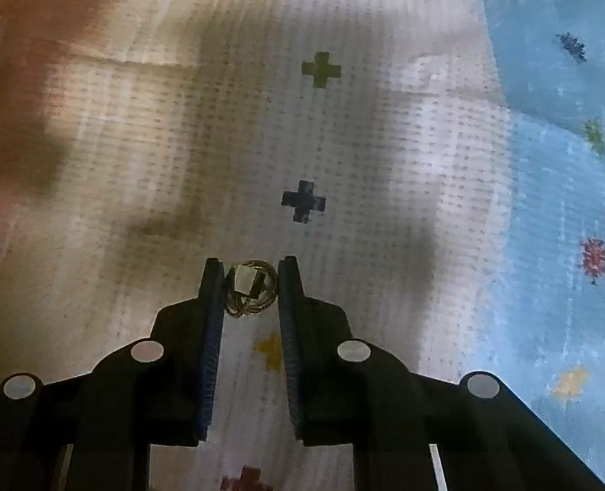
Judging from the image, how far is the surface at 7,350 from the surface at 554,121? Give it in cm. Roughly is fine.
~26 centimeters

hey which is further back, the surface at 103,33 or the surface at 7,350
the surface at 103,33

How far off is the surface at 554,121 from whoever took this picture? Give it in cm. Roughly is fine.
~17 centimeters

How far back from the lens is the surface at 126,137? Give it in cm. Roughly is fine.
~16 centimeters

